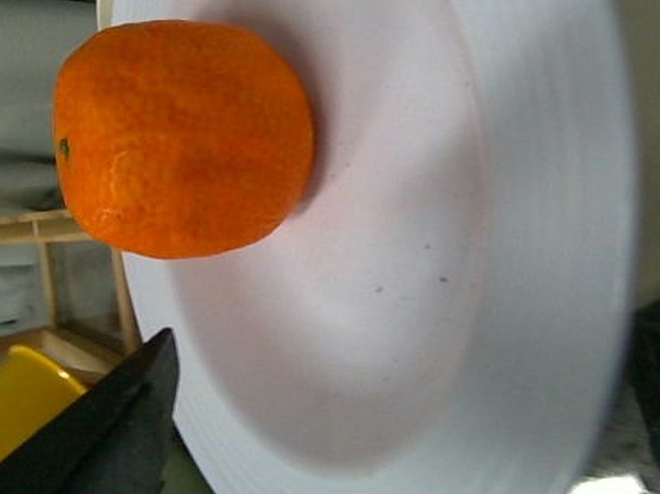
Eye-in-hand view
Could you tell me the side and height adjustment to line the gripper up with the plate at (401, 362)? right 0.8 centimeters, down 4.8 centimeters
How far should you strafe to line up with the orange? left 4.7 centimeters
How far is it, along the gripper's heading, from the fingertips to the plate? 4.5 centimeters
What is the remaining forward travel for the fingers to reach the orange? 6.5 centimeters
